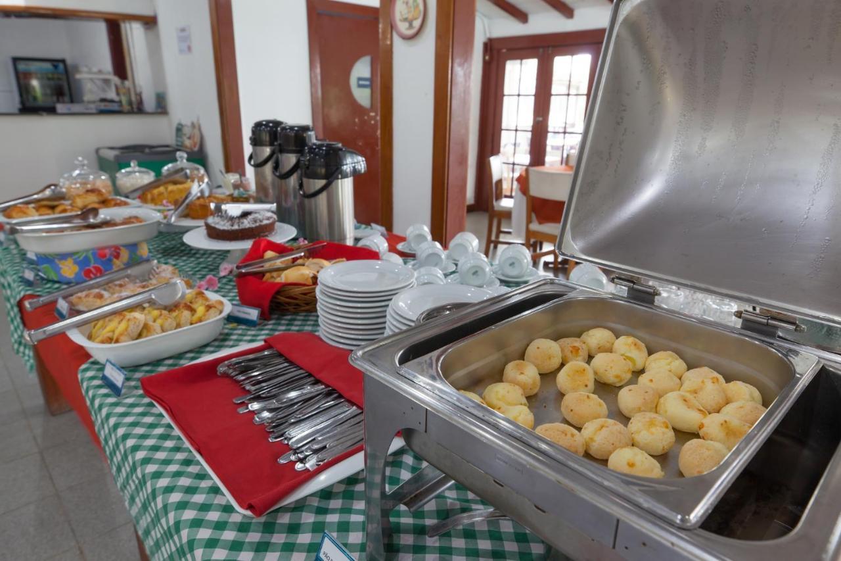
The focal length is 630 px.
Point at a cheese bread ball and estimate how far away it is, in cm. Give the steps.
Position in the image: (634, 462)
Edges: (610, 456), (662, 470)
Size in the image = √((662 − 610)² + (470 − 456)²) = 54 px
Real size ≈ 5.1 cm
Depth = focal length × real size ÷ size in the image = 630 × 5.1 ÷ 54 = 59.5 cm
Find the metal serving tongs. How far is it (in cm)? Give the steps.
Position in the image: (110, 309)
Edges: (23, 338), (185, 285)
Size in the image = √((185 − 23)² + (338 − 285)²) = 170 px
Real size ≈ 28.6 cm
Depth = focal length × real size ÷ size in the image = 630 × 28.6 ÷ 170 = 106.0 cm
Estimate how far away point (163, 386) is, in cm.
92.4
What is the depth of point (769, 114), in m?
0.776
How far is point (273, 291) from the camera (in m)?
1.199
